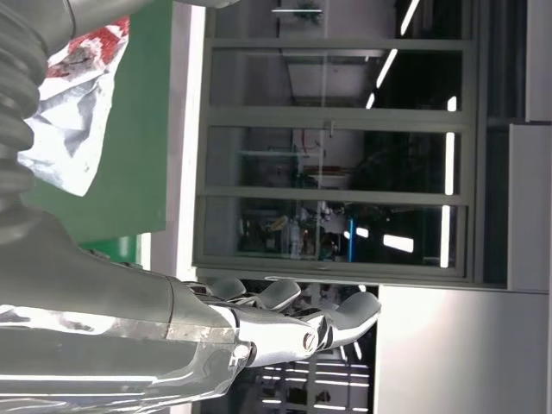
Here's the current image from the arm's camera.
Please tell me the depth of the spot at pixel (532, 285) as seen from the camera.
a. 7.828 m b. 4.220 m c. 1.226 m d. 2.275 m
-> d
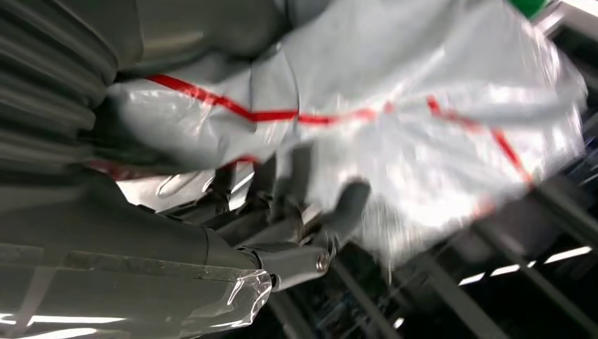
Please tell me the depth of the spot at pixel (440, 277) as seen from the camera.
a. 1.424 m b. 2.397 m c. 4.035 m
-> b
